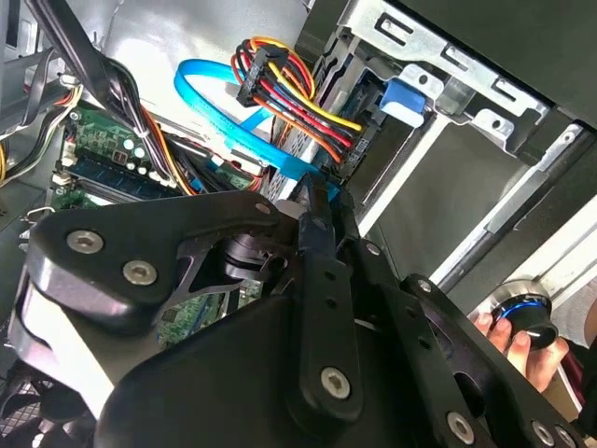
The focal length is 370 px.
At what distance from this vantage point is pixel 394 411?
0.234 ft

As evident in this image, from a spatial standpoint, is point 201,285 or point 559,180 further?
point 559,180

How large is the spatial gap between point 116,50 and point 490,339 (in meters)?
0.442

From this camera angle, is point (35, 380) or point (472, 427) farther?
point (35, 380)

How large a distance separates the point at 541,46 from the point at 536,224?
7.0 cm

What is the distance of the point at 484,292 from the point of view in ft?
0.558

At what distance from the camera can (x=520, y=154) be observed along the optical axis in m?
0.139

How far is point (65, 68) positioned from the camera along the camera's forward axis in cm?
23.3

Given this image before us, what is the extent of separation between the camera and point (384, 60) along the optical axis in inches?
5.46

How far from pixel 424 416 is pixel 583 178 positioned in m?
0.124

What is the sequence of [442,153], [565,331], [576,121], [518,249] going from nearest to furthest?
[576,121] → [518,249] → [442,153] → [565,331]

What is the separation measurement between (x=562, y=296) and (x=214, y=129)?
42.6 cm

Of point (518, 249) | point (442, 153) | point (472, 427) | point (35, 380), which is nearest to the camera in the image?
point (472, 427)

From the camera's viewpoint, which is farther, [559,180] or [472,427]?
[559,180]

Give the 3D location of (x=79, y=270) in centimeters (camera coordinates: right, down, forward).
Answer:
(-3.8, 0.8, 6.4)

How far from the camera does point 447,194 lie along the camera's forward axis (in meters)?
0.223

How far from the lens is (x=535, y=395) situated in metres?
0.089

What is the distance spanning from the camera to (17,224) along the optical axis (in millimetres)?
291

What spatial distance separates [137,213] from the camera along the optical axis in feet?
0.274

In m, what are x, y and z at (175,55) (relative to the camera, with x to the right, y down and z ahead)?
(-0.090, -0.124, 0.274)

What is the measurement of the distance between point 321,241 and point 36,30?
26.4cm

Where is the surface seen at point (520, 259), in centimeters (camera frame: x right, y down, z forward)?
(9.8, 1.6, 16.0)

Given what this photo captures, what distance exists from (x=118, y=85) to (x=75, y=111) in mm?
96
